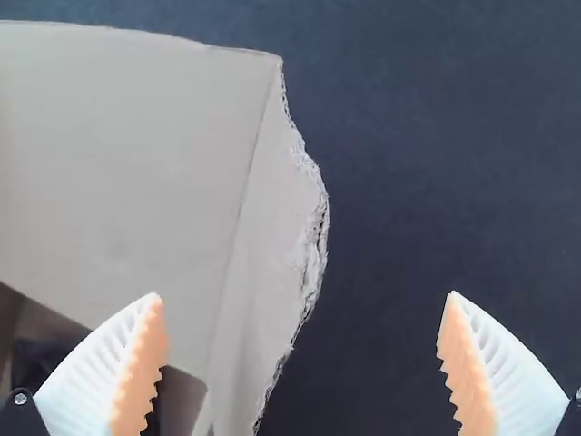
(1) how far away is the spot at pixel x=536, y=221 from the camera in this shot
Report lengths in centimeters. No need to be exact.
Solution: 30 centimeters or so.
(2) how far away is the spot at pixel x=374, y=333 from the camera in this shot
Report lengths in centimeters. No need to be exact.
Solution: 28 centimeters or so.
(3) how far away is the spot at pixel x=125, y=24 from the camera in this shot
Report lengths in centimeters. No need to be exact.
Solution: 38 centimeters or so.
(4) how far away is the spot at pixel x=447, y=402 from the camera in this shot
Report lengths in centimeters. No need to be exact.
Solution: 26 centimeters or so.
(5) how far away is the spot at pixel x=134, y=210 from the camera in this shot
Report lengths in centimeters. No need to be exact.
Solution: 19 centimeters or so.
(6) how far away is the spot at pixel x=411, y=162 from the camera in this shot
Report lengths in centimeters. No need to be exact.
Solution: 32 centimeters or so.
